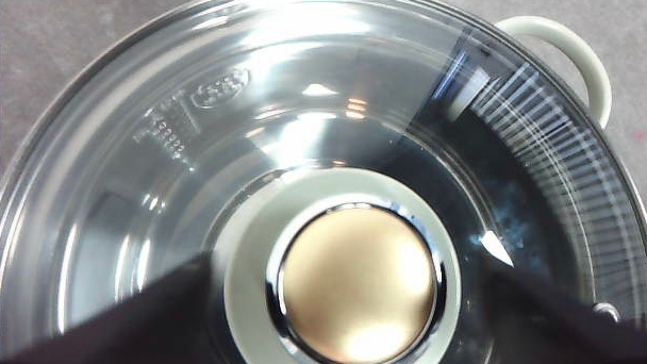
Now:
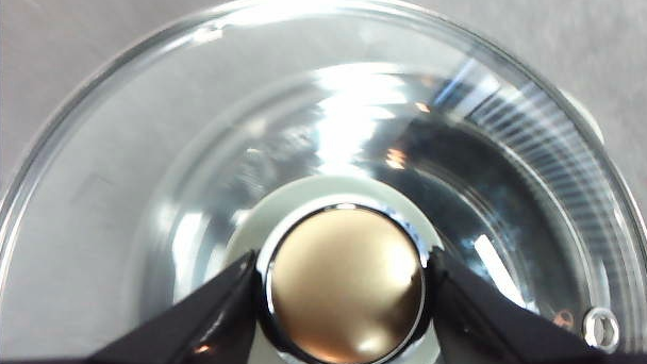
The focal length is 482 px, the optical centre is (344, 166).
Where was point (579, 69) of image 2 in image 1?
[566, 5]
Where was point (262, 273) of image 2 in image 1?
moved
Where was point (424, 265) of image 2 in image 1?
moved
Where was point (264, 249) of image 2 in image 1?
moved
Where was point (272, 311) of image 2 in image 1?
moved
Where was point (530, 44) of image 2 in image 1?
out of view
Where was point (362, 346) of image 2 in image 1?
moved
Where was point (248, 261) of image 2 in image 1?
on the gripper
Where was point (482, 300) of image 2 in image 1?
on the gripper
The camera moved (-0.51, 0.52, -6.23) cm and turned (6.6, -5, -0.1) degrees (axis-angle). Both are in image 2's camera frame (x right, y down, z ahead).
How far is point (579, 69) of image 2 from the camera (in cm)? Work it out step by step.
Match in image 1: (566, 5)
Lens distortion: small
Corrected for the turn = (566, 5) rotated by (-6.6, 5, 0.1) degrees = (611, 59)
Shift in x = 611 − 579 = 32 px
Pixels from centre = 611 − 344 = 267 px
Depth = (focal length × move right − pixels from centre × move ahead) / shift = (482 × (-0.51) − 267 × (-6.23)) / 32 = (-245.82 − (-1663.41)) / 32 = 1417.59 / 32 = 44.3 cm
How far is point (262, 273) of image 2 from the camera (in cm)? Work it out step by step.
Match in image 1: it moved, so can't triangulate
Depth by eye ≈ 11.7 cm
